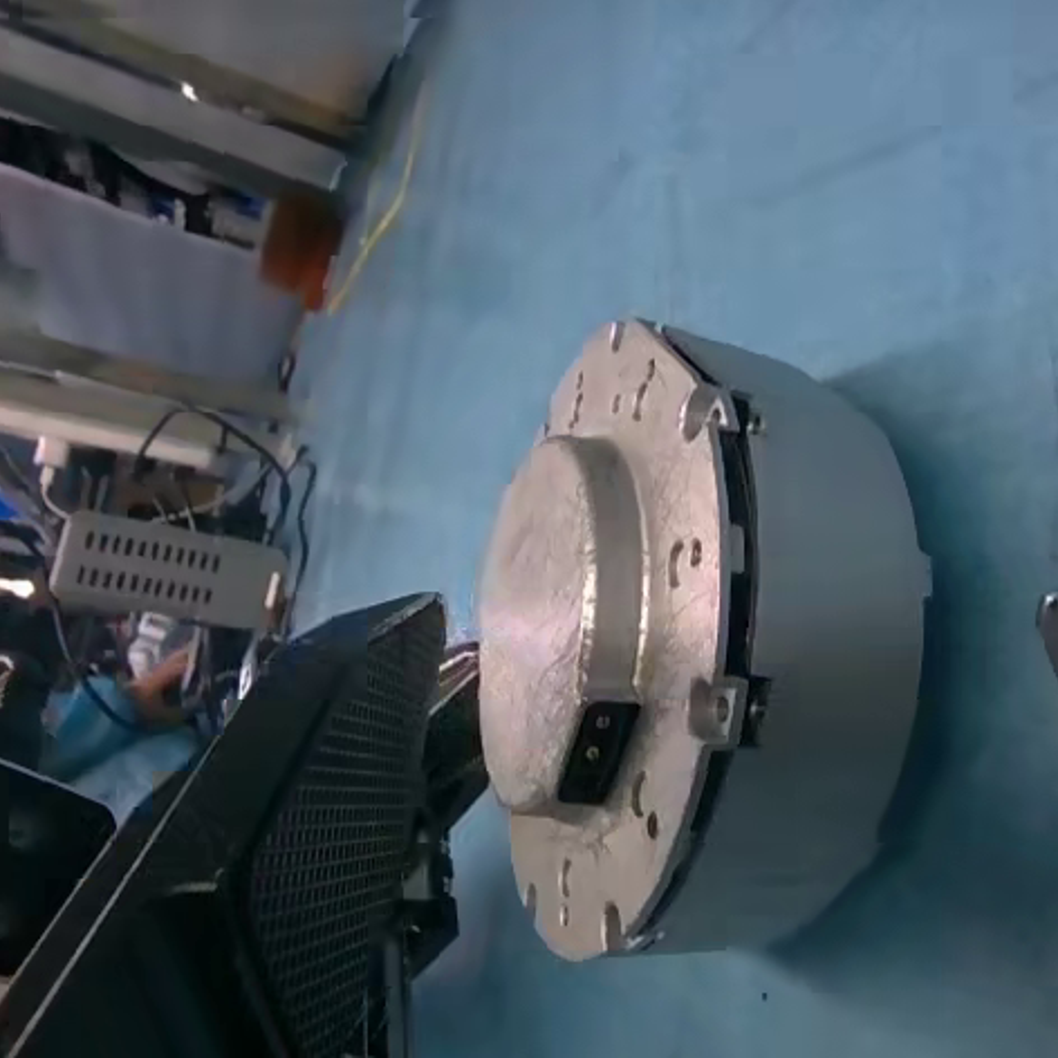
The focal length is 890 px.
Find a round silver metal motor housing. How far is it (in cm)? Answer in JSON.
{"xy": [707, 586], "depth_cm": 9.5}
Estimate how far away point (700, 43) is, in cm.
22.8
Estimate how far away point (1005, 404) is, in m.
0.118
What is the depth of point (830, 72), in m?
0.172
